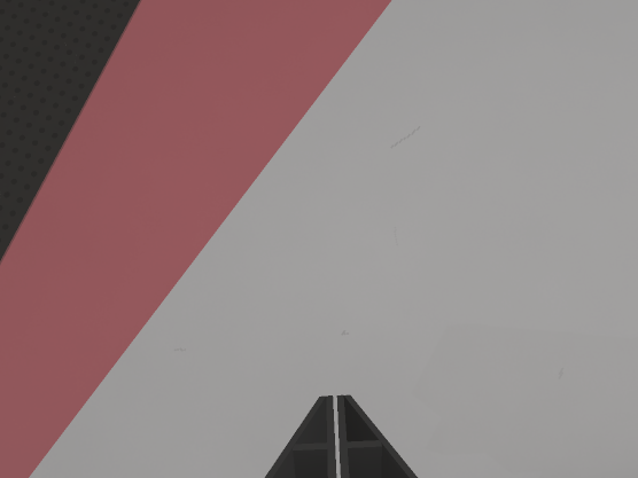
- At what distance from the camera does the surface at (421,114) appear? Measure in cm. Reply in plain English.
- Estimated at 15.7cm.
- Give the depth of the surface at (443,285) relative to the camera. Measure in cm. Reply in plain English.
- Close to 14.7cm.
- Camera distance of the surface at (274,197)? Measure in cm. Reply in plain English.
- The camera is 15.3cm from the surface at (274,197).
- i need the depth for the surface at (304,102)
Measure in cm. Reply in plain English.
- 15.9cm.
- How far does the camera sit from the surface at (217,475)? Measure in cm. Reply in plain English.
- Roughly 13.8cm from the viewpoint.
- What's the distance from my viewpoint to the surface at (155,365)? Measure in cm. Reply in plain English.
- Somewhere near 14.4cm.
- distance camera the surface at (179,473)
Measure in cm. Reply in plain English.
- I'd estimate 13.8cm.
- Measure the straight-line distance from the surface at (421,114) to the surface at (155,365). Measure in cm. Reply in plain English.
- Roughly 11.6cm in a straight line.
